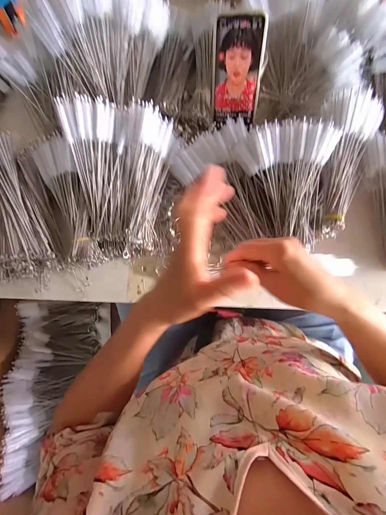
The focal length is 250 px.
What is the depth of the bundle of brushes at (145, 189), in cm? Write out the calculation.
Opposite edges: (150, 103), (141, 255)
Real size across the line of sight ~ 24.9 cm
Apparent size = sqrt((150 - 141)**2 + (255 - 103)**2) = 152 px
Distance from the camera = focal length * real size / apparent size = 250 * 24.9 / 152 = 41.0 cm
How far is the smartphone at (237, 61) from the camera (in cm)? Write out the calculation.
Opposite edges: (234, 12), (222, 123)
Real size across the line of sight ~ 18.7 cm
Apparent size = sqrt((234 - 222)**2 + (123 - 12)**2) = 112 px
Distance from the camera = focal length * real size / apparent size = 250 * 18.7 / 112 = 41.7 cm
